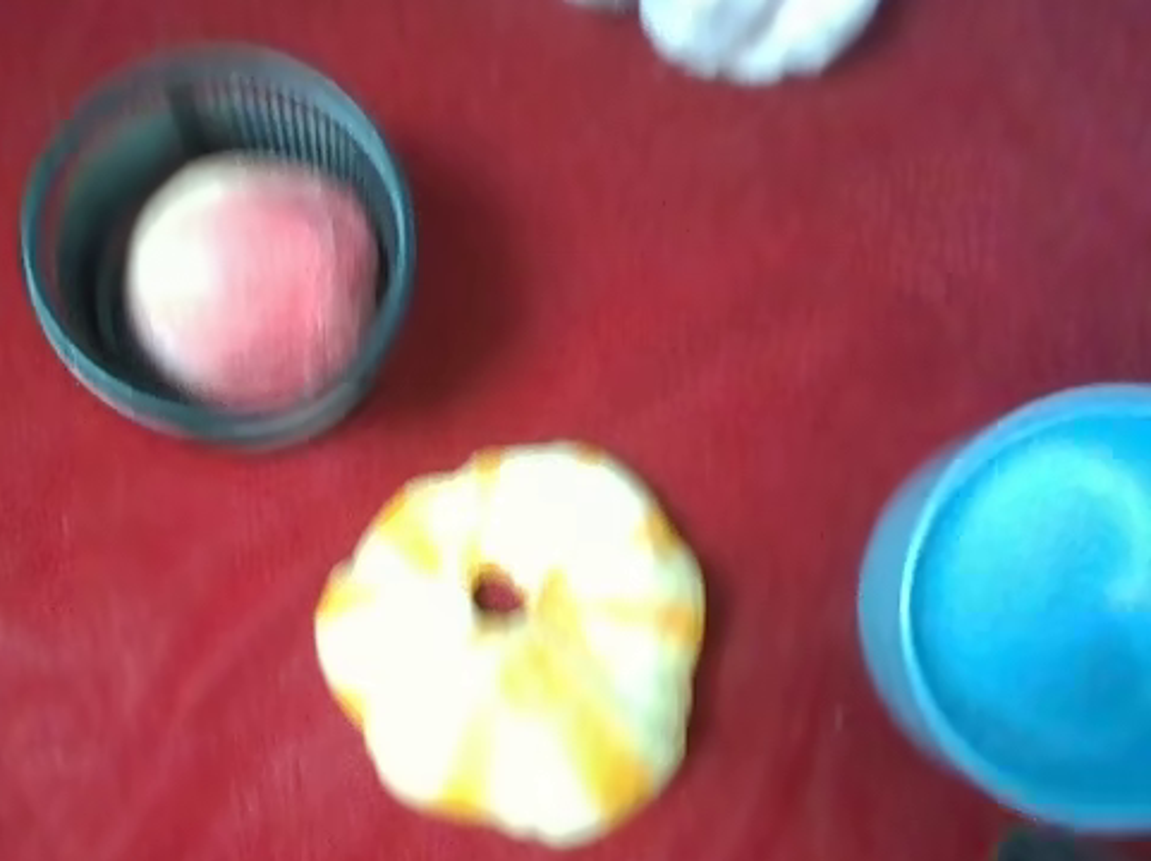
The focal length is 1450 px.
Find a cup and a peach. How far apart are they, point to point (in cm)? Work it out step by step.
Cup: pixel (221, 429), depth ~ 35.1 cm
Peach: pixel (254, 273), depth ~ 35.4 cm
Gap across the image ~ 3.9 cm
Depth gap = 35.4 - 35.1 = 0.3 cm
Distance = sqrt(gap across the image**2 + depth gap**2) = sqrt(3.9**2 + 0.3**2) = 3.9 cm
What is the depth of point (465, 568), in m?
0.417
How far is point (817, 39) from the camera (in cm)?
41.8
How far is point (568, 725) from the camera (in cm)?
38.5
